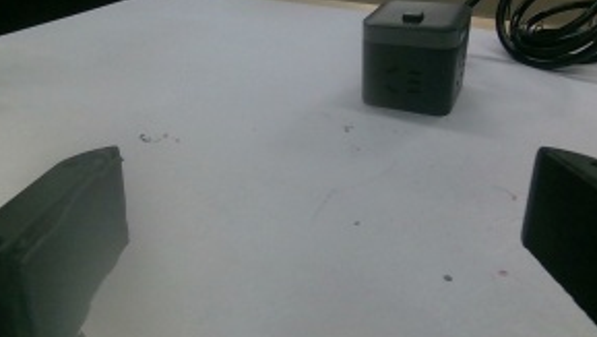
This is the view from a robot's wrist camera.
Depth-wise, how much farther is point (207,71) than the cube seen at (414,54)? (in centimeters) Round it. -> around 11 centimetres
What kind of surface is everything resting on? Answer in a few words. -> A flat white surface
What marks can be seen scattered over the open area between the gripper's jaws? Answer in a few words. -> Small dark and reddish specks
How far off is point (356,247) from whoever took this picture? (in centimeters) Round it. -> around 20 centimetres
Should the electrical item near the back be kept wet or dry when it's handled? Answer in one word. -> Dry
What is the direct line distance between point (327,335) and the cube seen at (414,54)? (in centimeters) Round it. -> around 18 centimetres
